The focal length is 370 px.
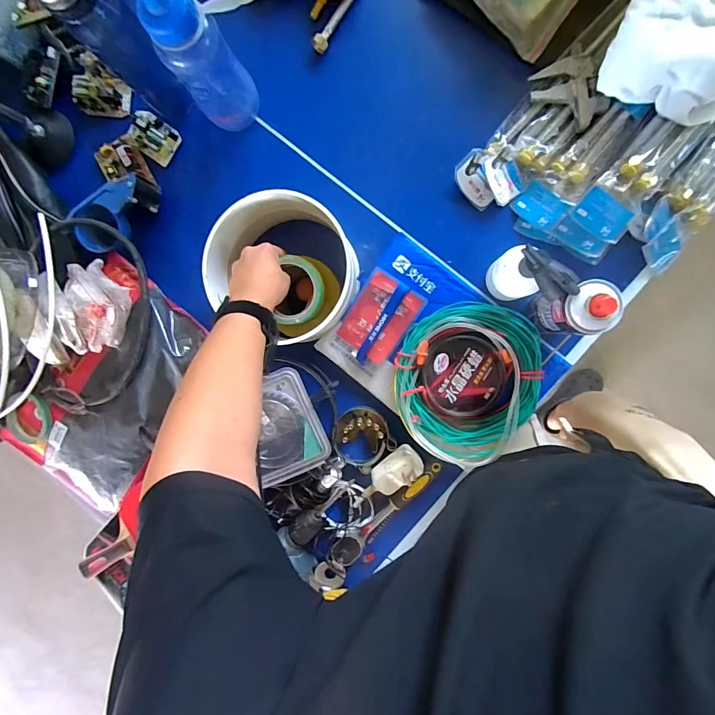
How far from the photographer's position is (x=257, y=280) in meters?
0.47

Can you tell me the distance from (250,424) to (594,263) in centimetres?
55.3

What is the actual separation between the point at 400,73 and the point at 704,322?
4.435 ft

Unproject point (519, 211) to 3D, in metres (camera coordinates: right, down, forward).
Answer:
(0.250, -0.226, 0.578)

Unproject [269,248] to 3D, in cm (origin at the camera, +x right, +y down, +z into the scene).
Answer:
(-11.9, -14.8, 50.5)

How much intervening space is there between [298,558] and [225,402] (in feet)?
1.25

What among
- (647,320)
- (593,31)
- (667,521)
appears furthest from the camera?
(647,320)

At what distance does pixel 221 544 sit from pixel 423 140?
611 millimetres

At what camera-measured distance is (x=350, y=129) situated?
0.62 m

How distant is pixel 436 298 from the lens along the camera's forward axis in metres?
0.57

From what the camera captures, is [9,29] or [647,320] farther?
[647,320]

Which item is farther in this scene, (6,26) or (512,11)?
(6,26)

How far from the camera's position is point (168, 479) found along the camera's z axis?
10.97 inches

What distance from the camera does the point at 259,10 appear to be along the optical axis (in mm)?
593

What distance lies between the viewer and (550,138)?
0.55 meters

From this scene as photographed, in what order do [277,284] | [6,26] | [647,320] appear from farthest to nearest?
[647,320] > [6,26] > [277,284]

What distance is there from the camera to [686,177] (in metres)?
0.52

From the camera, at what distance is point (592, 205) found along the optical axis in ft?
1.74

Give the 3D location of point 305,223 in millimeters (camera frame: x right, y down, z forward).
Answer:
(-81, -209, 584)

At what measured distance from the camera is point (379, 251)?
603 mm

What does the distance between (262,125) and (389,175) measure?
0.23m

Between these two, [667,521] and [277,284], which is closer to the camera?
[667,521]

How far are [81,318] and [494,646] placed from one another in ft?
2.22
